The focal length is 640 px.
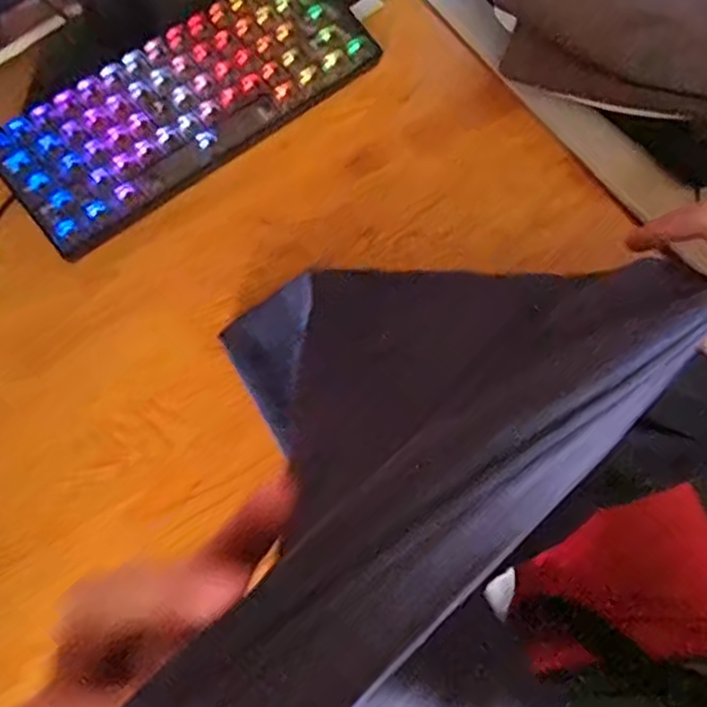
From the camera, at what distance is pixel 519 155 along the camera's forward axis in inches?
19.75

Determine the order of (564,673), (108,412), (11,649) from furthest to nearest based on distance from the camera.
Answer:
(564,673), (108,412), (11,649)

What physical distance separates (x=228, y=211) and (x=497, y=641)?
386 mm

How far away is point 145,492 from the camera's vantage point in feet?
1.306

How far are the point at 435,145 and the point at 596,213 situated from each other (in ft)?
0.441

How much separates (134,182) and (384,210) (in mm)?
182

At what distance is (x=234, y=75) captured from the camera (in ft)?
1.628

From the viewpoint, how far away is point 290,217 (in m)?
0.475

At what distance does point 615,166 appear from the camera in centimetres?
48.9

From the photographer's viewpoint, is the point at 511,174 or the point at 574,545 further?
the point at 574,545

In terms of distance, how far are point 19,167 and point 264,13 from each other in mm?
217

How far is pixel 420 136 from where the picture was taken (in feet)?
1.692

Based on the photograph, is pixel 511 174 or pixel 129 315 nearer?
pixel 129 315

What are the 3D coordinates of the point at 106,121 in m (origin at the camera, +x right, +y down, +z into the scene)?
(-0.179, -0.168, 0.480)

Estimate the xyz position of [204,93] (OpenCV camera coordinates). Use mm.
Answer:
(-111, -193, 493)

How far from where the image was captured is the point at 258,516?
0.153 metres

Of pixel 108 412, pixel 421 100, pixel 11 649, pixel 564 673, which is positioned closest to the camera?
pixel 11 649

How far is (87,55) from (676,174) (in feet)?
1.527

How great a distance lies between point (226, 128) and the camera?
0.492 m

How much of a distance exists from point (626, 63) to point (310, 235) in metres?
0.260

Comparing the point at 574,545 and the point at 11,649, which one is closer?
the point at 11,649

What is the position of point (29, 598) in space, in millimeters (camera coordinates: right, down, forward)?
(-192, 145, 374)

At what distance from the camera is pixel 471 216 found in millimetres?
480
